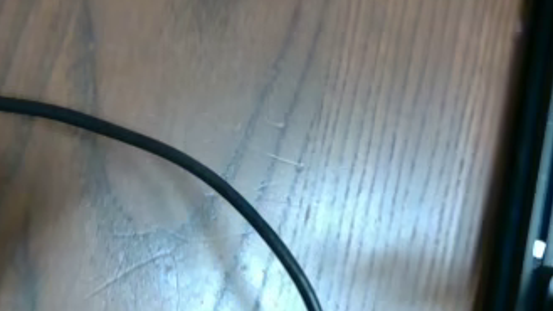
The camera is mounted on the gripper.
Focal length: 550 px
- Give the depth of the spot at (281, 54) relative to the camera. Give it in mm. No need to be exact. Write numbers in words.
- two hundred nineteen millimetres
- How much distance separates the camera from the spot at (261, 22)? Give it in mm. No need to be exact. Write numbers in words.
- two hundred sixteen millimetres
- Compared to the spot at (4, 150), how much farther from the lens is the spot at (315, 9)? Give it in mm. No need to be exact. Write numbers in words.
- fifty-four millimetres
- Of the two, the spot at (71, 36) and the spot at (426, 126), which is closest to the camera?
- the spot at (71, 36)
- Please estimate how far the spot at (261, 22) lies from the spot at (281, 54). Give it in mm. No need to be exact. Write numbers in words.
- fifteen millimetres
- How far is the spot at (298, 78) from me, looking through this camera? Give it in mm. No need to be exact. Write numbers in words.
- two hundred twenty-two millimetres
